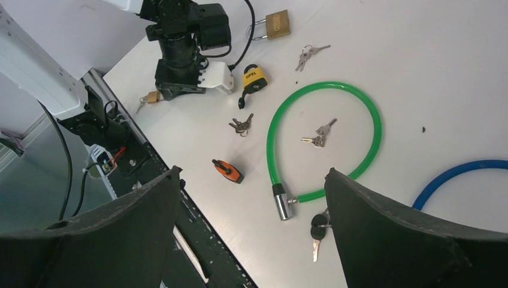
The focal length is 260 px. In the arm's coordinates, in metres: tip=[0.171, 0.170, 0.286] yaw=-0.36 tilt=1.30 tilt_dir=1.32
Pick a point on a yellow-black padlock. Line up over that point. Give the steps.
Yellow-black padlock: pixel (254, 80)
Going straight down, the gripper lands at: (316, 220)
Error right in the picture ≈ -0.095 m
Error up in the picture ≈ 0.263 m
Picture right, in the arm's axes = (cos(yaw), sin(yaw)) = (cos(-0.36), sin(-0.36)) = (0.936, -0.352)
Picture up, in the arm's axes = (-sin(yaw), cos(yaw)) = (0.352, 0.936)
Move = error right * picture right + error up * picture up = -0.095 * (0.936, -0.352) + 0.263 * (0.352, 0.936) = (0.004, 0.280) m
Goal = tip + move = (0.171, 0.170) + (0.004, 0.280) = (0.175, 0.450) m
Distance to move = sqrt(0.004^2 + 0.280^2) = 0.280 m
Lined up before moving (within 0.02 m)? 0.280 >= 0.02, so no
